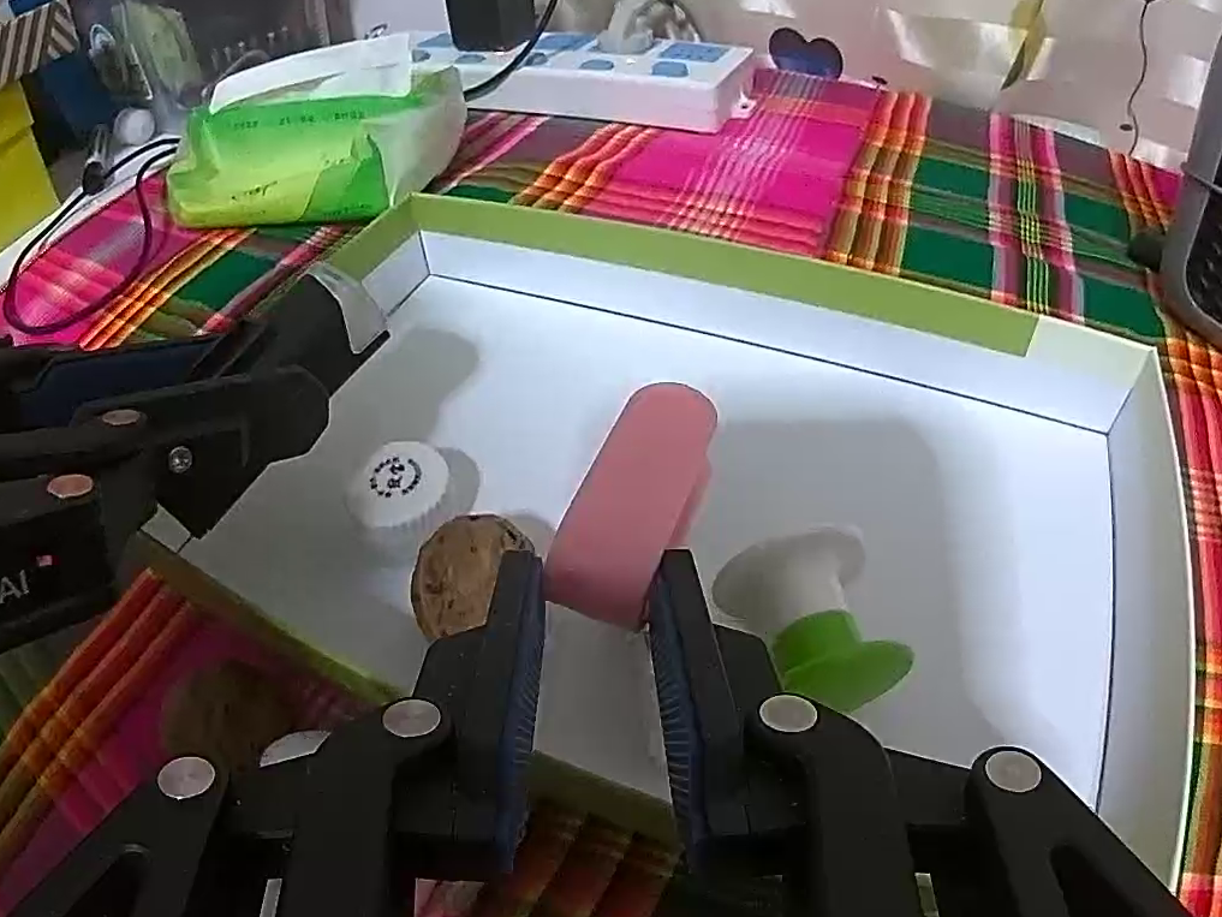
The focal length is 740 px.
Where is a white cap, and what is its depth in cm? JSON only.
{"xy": [401, 490], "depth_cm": 17.0}
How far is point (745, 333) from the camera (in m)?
0.221
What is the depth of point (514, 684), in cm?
8.5
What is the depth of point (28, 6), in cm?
37.9
